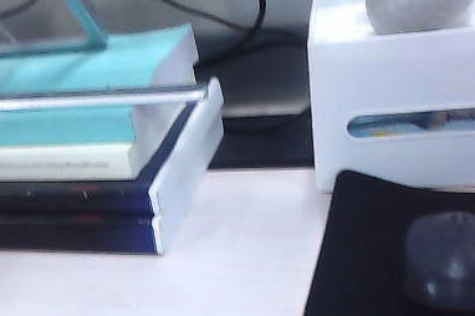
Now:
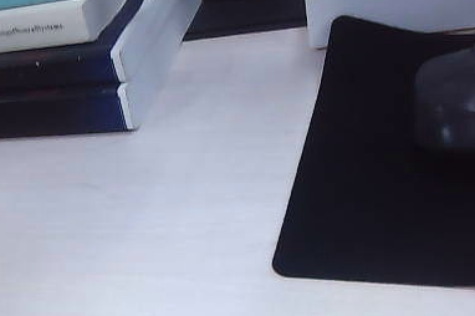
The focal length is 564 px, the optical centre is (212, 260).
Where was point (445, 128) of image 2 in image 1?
[431, 284]
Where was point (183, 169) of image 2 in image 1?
[206, 297]
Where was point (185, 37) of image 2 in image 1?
[209, 168]
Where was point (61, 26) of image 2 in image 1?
[108, 165]
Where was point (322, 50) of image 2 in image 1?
[328, 194]
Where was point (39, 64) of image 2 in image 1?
[86, 194]
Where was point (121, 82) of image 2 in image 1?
[155, 215]
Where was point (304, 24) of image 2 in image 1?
[312, 166]
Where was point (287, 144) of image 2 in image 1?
[297, 282]
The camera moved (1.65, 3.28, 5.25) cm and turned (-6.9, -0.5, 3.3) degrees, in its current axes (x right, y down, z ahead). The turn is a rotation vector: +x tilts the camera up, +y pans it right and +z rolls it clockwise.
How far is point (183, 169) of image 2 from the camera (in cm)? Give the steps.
In image 1: (206, 297)
Lens distortion: small
Corrected for the turn = (206, 297) rotated by (6.9, 0.5, -3.3) degrees = (211, 229)
Parallax in y = 229 − 169 = 60 px
Pixels from centre = 229 − 260 = -31 px
Depth = (focal length × move down − pixels from centre × move ahead) / parallax = (564 × 3.28 − (-31) × 5.25) / 60 = (1849.92 − (-162.75)) / 60 = 2012.67 / 60 = 33.5 cm
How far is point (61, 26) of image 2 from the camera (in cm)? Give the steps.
In image 1: (108, 165)
Lens distortion: small
Corrected for the turn = (108, 165) rotated by (6.9, 0.5, -3.3) degrees = (103, 100)
Parallax in y = 100 − 26 = 74 px
Pixels from centre = 100 − 260 = -160 px
Depth = (focal length × move down − pixels from centre × move ahead) / parallax = (564 × 3.28 − (-160) × 5.25) / 74 = (1849.92 − (-840)) / 74 = 2689.92 / 74 = 36.4 cm
